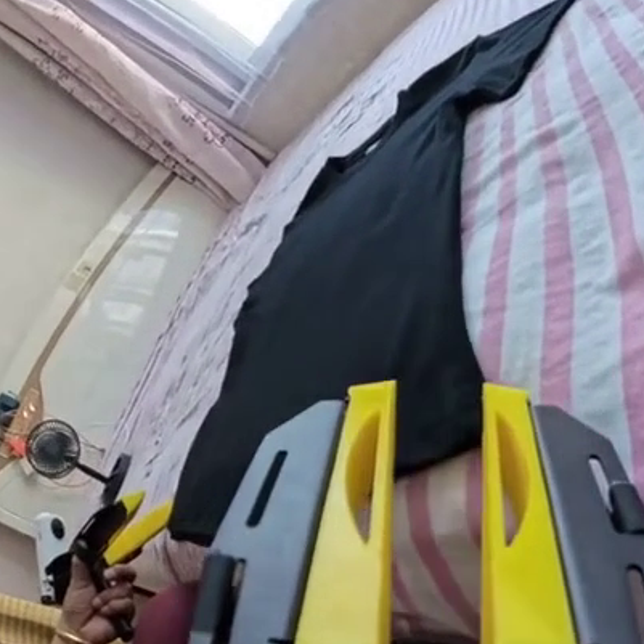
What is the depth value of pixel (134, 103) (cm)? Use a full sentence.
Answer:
The camera is separated from pixel (134, 103) by 252.4 cm.
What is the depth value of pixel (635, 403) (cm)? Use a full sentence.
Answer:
The camera is separated from pixel (635, 403) by 14.2 cm.
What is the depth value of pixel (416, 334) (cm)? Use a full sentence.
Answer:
The camera is separated from pixel (416, 334) by 30.1 cm.
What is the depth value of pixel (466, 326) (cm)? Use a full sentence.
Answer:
The camera is separated from pixel (466, 326) by 25.9 cm.
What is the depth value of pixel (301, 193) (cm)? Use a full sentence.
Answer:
The camera is separated from pixel (301, 193) by 126.0 cm.
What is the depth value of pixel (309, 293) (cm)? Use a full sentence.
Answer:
The camera is separated from pixel (309, 293) by 60.2 cm.
